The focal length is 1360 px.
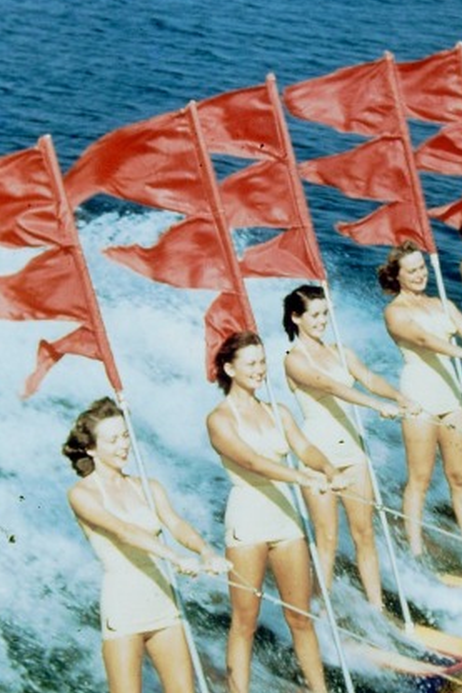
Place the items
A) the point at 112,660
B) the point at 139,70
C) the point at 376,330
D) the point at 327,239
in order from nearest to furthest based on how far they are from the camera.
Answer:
the point at 112,660
the point at 376,330
the point at 327,239
the point at 139,70

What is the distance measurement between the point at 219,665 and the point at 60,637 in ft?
3.69

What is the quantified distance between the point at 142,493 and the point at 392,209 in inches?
172

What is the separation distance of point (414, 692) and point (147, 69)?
17.7m

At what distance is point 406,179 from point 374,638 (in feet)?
12.0

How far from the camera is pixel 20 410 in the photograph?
1291 centimetres

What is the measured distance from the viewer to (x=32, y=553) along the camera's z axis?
1053 cm

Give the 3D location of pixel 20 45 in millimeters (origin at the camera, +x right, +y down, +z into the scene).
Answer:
(-4042, -5796, 26431)

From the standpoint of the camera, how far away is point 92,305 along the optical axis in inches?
320

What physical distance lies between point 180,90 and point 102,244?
752cm

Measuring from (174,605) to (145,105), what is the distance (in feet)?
54.5

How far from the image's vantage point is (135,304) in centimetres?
1540

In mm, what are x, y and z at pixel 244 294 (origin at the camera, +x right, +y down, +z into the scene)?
(88, -347, 8991)

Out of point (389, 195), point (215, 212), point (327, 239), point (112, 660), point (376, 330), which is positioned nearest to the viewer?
point (112, 660)

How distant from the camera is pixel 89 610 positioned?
9.86 meters

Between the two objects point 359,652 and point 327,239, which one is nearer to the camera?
point 359,652

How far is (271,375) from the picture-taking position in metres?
14.1

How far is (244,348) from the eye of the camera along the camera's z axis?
26.5ft

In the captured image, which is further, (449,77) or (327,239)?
(327,239)

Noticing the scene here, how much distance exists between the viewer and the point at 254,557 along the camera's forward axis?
8340mm

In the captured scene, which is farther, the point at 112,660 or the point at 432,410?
the point at 432,410

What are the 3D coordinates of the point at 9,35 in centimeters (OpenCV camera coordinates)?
(-435, -611, 2696)

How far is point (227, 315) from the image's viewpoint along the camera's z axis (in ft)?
29.4
